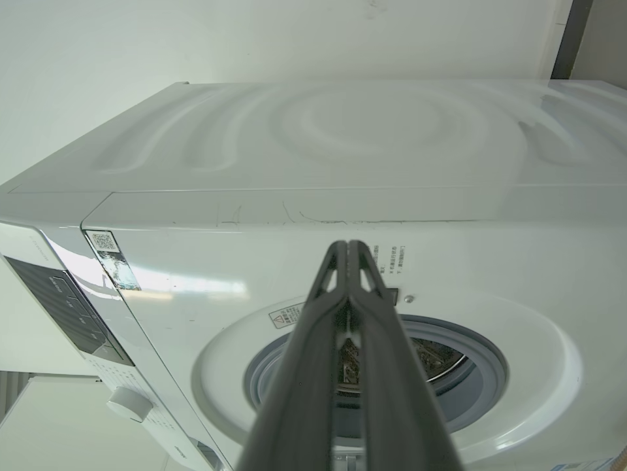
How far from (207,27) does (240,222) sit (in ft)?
2.109

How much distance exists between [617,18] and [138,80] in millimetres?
1007

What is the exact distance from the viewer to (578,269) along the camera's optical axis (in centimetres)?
24.8

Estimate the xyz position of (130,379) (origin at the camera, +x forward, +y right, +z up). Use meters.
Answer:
(0.423, -0.228, -0.181)

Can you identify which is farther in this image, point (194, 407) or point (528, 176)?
point (194, 407)

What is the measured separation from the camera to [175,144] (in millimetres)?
376

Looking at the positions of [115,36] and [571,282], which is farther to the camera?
[115,36]

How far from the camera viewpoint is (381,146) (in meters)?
0.353

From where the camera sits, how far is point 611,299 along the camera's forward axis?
0.267 metres

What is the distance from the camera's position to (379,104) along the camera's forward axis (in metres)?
0.485

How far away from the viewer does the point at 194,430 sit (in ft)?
1.646

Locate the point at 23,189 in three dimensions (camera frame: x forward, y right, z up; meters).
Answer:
(0.309, -0.263, 0.042)

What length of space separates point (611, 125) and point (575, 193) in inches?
9.53

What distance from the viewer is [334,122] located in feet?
1.402

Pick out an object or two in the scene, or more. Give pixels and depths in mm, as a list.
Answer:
- washing machine (386, 150): 343 mm

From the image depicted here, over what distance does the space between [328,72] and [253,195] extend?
0.570 meters

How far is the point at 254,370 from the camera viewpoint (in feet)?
1.330

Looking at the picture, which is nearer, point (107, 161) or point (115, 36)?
point (107, 161)
